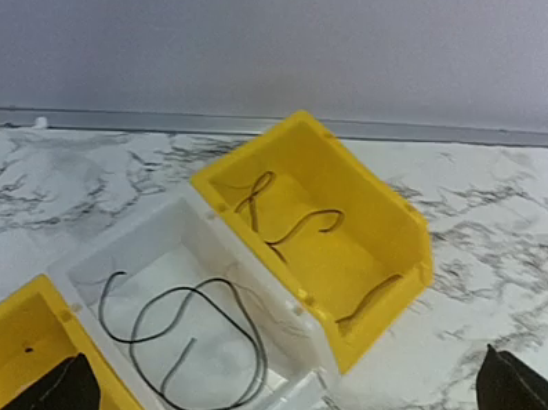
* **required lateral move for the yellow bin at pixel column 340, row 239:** Right.
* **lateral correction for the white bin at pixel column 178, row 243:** Left.
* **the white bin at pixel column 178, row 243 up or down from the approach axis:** Down.
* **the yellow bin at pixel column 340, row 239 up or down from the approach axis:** Down.
